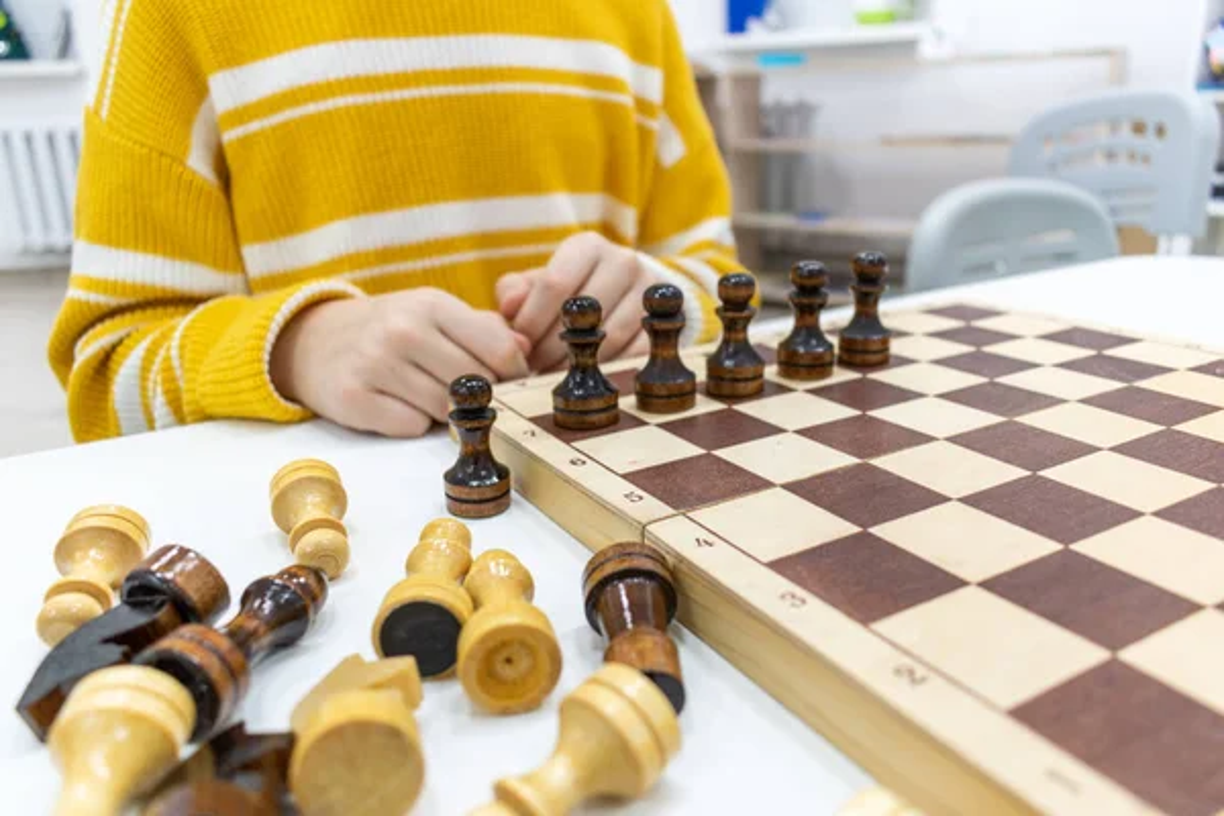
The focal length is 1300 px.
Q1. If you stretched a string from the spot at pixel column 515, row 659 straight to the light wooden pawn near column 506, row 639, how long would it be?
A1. About 8 mm

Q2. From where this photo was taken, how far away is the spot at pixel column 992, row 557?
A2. About 414 mm

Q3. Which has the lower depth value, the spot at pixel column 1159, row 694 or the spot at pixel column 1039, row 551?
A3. The spot at pixel column 1159, row 694

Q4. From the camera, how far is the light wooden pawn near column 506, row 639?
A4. About 368 mm

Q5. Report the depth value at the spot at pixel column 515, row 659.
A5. About 372 mm

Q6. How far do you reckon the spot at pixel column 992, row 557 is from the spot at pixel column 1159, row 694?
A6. About 80 mm

